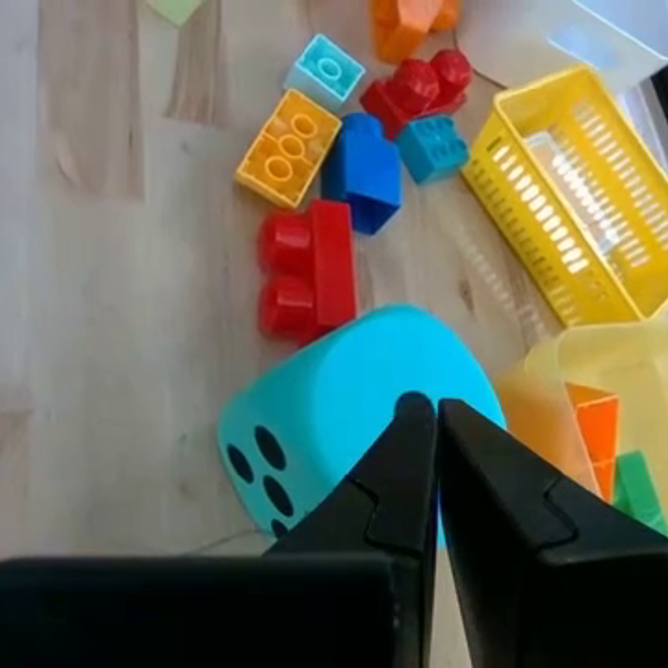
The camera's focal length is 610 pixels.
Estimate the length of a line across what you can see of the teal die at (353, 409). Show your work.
True size ~ 10.4 cm
Edges: (228, 472), (469, 353)
Apparent size = sqrt((469 - 228)**2 + (472 - 353)**2) = 269 px
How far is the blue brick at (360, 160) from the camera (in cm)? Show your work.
True size ~ 6.2 cm
Edges: (360, 114), (360, 232)
Apparent size = 232 - 114 = 118 px
Depth = focal length * true size / apparent size = 610 * 6.2 / 118 = 32.1 cm
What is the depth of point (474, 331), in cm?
34.3
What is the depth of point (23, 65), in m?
0.265
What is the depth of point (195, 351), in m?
0.259
